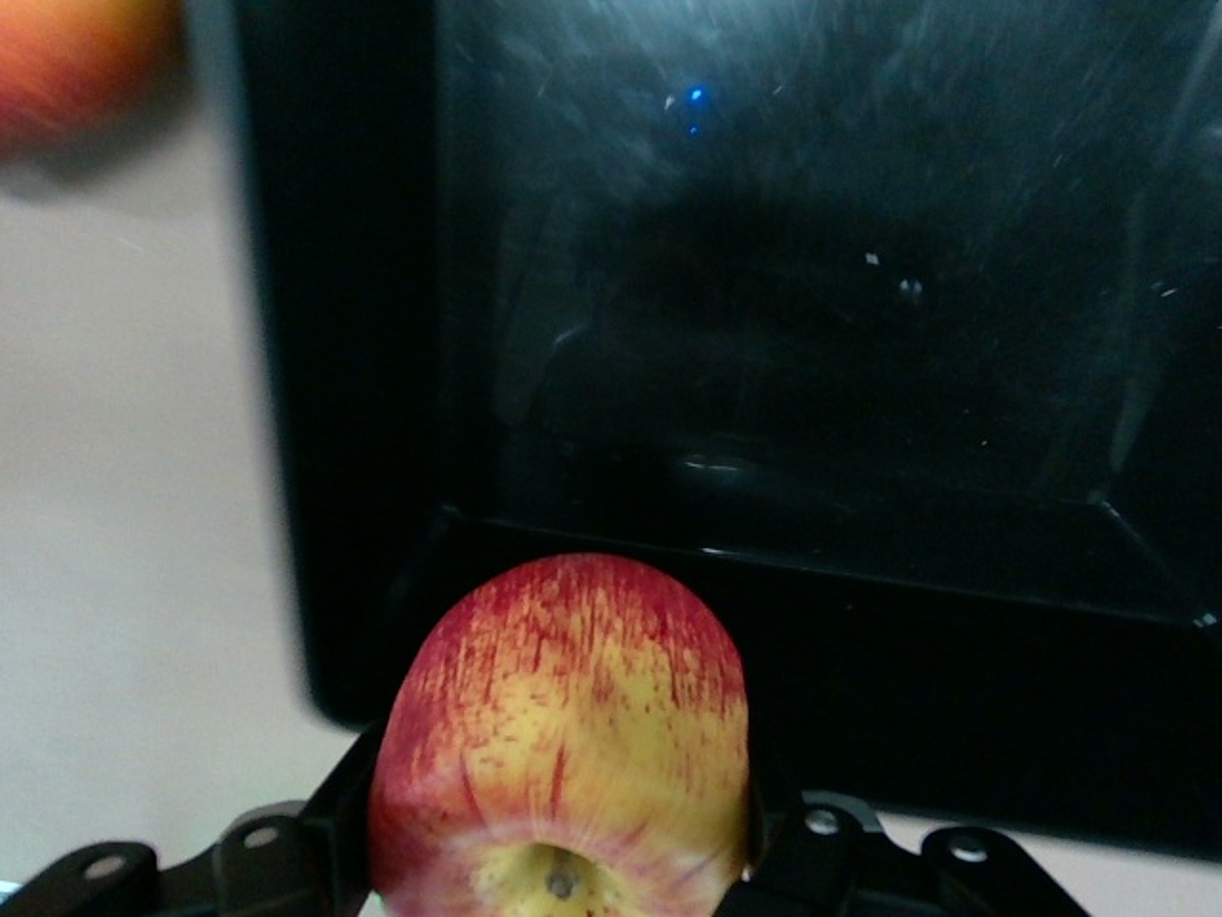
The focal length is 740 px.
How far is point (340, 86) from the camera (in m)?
0.177
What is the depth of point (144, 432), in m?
0.293
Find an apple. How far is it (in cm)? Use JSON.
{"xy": [562, 765], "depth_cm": 11.3}
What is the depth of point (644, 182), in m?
0.224
